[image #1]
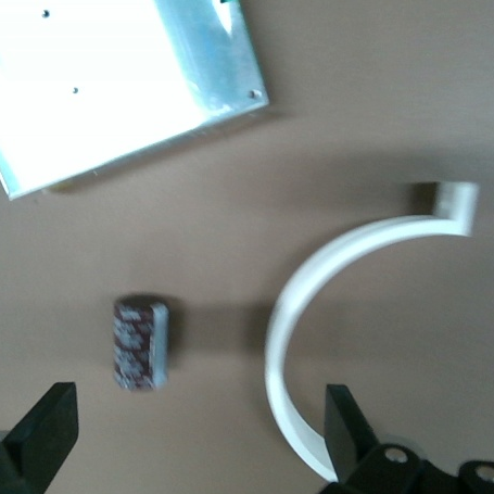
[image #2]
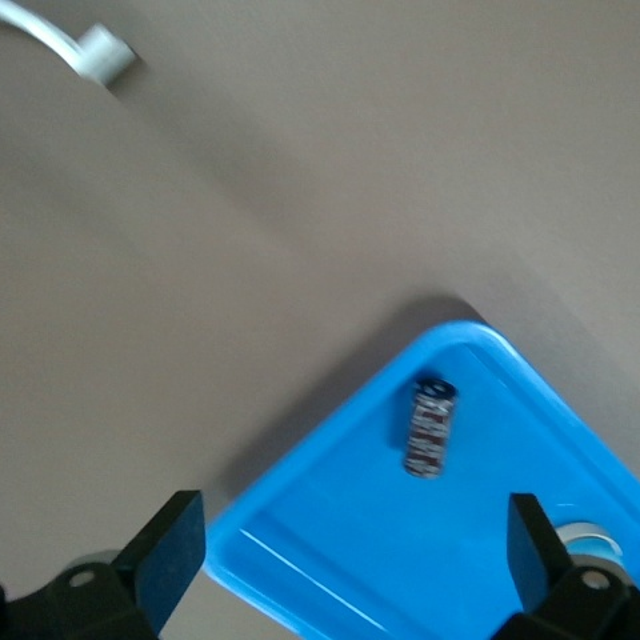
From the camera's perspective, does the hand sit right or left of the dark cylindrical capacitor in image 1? Right
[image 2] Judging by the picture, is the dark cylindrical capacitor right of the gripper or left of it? Right
